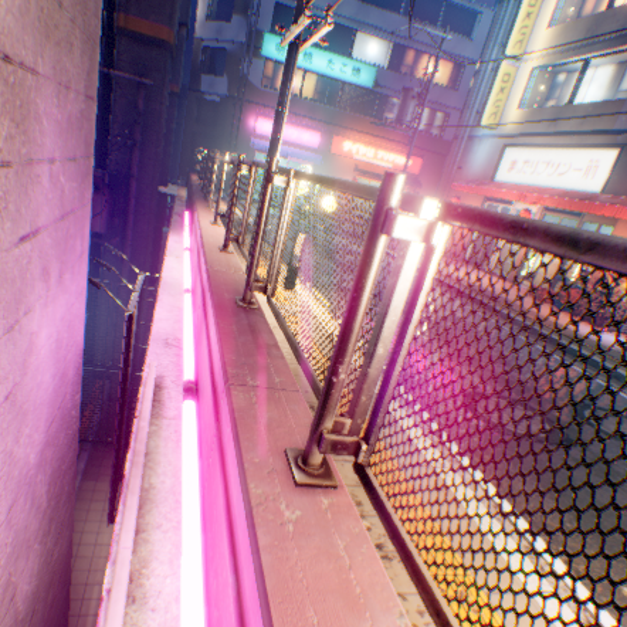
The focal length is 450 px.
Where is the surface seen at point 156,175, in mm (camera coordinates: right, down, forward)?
(-5052, -4317, 14693)

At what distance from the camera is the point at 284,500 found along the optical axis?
71.2 inches

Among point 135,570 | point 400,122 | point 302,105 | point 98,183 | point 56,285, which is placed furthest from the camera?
point 302,105

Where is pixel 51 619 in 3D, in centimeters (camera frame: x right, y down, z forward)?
(-274, 320, 423)

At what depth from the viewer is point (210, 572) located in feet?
7.37

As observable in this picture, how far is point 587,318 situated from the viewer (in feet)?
48.5

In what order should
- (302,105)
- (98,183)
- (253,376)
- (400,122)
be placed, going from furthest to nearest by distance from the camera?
(302,105) → (400,122) → (98,183) → (253,376)

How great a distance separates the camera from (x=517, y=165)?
21.3m

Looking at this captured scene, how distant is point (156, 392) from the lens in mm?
3866

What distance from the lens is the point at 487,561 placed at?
323 cm

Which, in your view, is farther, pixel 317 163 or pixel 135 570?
pixel 317 163

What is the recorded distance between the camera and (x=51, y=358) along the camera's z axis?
3165 mm

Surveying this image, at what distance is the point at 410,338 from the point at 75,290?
10.3 ft

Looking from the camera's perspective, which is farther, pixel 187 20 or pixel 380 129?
pixel 380 129

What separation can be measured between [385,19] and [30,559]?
3598cm

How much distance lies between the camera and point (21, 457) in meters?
2.64

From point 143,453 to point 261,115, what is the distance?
3274cm

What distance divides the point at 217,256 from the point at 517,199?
52.9 feet

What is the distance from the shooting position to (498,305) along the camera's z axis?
14.1 metres

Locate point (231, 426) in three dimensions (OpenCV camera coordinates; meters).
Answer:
(-0.43, 0.59, 2.28)

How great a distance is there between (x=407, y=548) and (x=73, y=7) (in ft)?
11.4

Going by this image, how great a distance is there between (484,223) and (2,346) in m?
2.23

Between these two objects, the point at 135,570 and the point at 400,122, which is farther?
the point at 400,122
